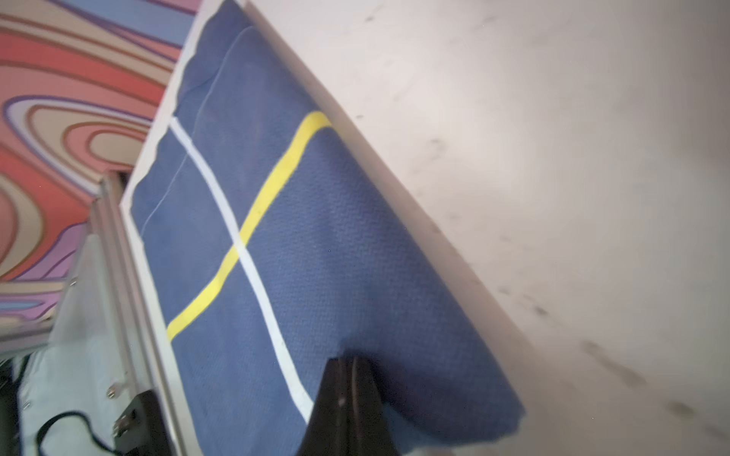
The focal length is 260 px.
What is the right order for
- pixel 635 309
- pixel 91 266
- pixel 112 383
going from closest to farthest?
pixel 635 309
pixel 112 383
pixel 91 266

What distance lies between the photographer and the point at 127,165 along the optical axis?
27.8 centimetres

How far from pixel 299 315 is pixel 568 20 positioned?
12.7 cm

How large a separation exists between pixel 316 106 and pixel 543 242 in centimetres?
9.5

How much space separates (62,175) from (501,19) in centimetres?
37.8

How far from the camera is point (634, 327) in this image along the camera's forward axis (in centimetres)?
6.0

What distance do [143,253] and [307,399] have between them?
0.640 ft

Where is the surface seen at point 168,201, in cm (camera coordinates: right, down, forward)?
(-13.7, -1.8, 18.9)

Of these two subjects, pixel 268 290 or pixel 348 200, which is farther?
pixel 268 290

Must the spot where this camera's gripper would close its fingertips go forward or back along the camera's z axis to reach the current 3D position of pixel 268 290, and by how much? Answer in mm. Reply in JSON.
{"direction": "forward", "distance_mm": 28}

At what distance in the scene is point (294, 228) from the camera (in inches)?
4.46

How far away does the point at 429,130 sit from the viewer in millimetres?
86

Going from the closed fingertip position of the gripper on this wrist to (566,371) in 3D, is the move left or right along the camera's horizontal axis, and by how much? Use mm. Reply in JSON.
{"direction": "right", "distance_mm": 55}

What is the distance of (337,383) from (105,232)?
307 millimetres

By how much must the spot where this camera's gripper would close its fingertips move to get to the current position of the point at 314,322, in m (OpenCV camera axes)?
(-0.017, -0.014, 0.011)

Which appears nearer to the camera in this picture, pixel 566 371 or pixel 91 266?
pixel 566 371

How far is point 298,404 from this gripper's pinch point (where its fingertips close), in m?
0.04

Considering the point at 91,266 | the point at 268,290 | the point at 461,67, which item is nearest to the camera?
the point at 461,67

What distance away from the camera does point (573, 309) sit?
2.60 inches

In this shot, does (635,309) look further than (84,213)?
No

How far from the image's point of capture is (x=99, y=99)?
22.3cm

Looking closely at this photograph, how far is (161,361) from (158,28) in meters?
0.24

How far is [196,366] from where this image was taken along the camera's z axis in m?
0.16

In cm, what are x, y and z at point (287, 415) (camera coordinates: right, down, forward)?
(-2.9, 7.8, 11.4)

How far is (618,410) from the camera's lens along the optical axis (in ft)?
0.20

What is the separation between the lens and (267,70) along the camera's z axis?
0.12 meters

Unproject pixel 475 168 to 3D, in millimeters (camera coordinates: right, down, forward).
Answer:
(38, -17, 79)
